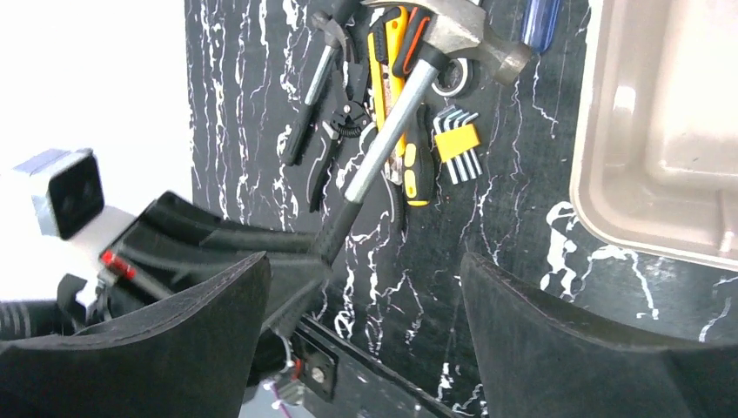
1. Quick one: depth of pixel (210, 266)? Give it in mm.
225
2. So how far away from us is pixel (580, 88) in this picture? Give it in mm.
240
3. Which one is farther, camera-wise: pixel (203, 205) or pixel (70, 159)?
pixel (203, 205)
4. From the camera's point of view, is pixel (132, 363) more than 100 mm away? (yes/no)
no
